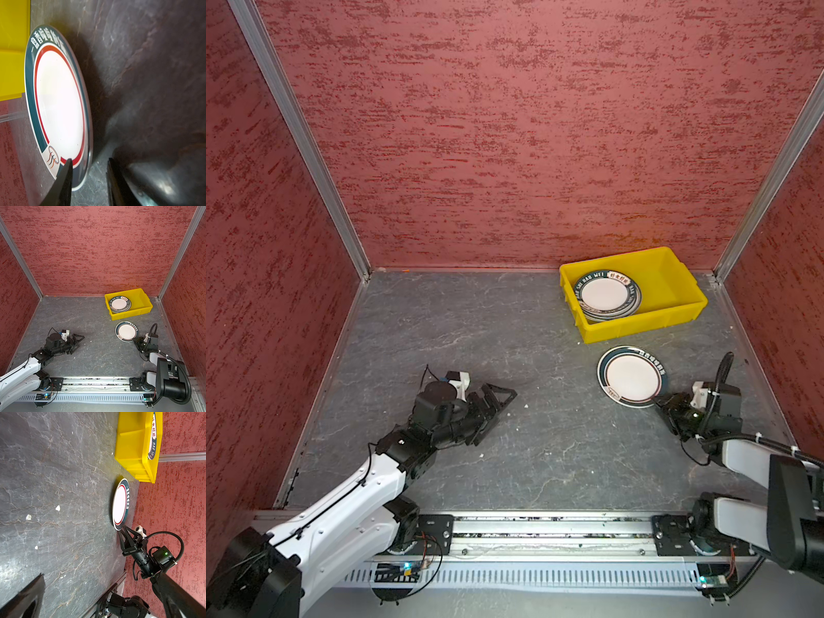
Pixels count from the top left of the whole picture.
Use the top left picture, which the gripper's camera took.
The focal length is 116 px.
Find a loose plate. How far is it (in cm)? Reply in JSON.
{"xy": [59, 99], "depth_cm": 14.2}
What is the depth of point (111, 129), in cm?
9.0
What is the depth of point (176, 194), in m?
0.062
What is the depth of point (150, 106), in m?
0.065
